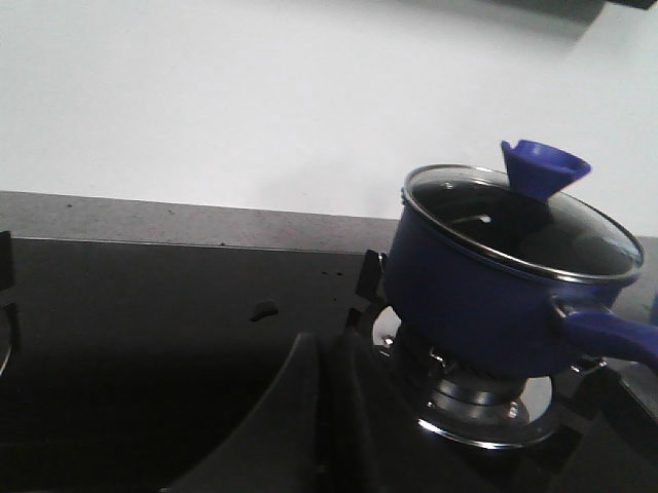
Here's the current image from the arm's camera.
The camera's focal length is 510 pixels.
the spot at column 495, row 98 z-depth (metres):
0.61
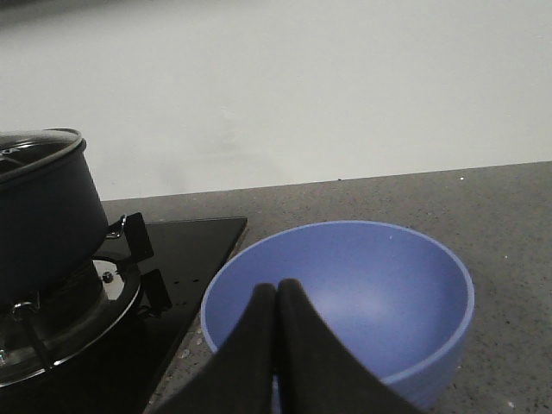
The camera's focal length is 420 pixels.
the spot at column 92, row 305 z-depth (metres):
0.36
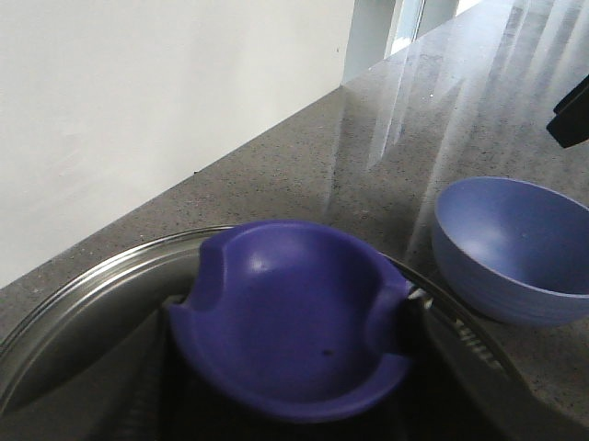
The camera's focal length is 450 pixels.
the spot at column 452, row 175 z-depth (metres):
0.54
